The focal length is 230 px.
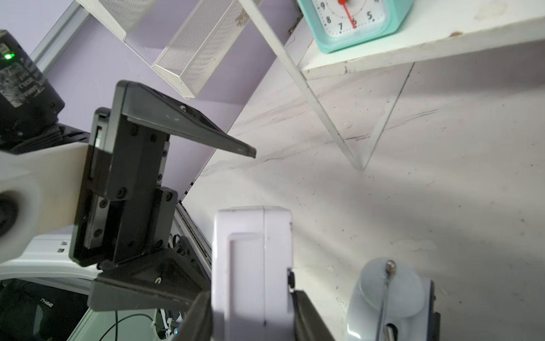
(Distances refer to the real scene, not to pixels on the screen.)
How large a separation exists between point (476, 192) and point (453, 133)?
0.228ft

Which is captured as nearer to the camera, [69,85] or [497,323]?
[497,323]

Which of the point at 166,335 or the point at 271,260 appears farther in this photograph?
the point at 166,335

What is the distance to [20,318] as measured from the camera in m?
1.05

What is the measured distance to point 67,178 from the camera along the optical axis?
12.3 centimetres

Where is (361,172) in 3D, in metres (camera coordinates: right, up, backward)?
(0.117, -0.003, -0.315)

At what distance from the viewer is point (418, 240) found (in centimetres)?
23.8

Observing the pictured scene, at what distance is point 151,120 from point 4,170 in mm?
66

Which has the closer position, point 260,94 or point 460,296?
point 460,296

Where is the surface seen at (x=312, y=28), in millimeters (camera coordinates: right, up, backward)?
(30, 103, -182)

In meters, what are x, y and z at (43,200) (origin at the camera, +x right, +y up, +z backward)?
(-0.121, -0.015, -0.106)

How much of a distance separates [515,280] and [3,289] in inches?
79.74

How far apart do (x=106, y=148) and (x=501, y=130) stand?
34.7cm

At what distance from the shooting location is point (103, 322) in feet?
1.73

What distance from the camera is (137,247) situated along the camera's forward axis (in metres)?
0.17

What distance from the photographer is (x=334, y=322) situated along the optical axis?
0.797ft

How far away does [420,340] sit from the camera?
134 millimetres

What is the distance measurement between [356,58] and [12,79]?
0.769 feet

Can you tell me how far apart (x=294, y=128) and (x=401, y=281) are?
34.1 centimetres

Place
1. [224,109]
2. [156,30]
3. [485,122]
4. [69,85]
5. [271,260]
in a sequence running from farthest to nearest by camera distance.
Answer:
[224,109]
[156,30]
[69,85]
[485,122]
[271,260]

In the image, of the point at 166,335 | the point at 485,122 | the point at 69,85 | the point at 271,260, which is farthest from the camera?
the point at 69,85

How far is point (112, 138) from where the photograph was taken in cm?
12.9

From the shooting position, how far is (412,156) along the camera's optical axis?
28.5 cm
